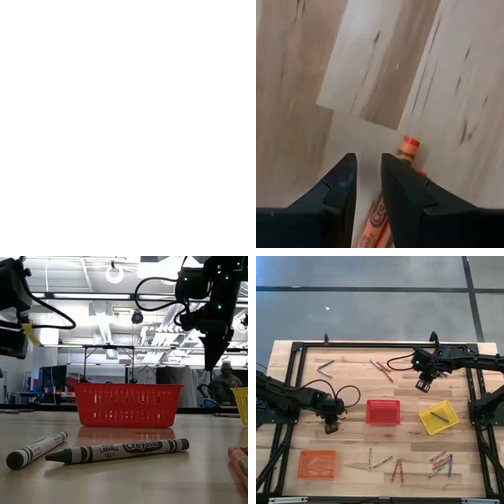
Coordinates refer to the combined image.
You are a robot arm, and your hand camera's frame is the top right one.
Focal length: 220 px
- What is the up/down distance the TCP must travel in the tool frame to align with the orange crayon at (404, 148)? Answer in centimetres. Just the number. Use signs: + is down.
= -0.4
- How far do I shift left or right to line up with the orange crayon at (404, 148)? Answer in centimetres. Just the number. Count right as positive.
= 1.8
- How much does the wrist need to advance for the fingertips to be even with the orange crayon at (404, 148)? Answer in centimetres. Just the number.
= 0.9
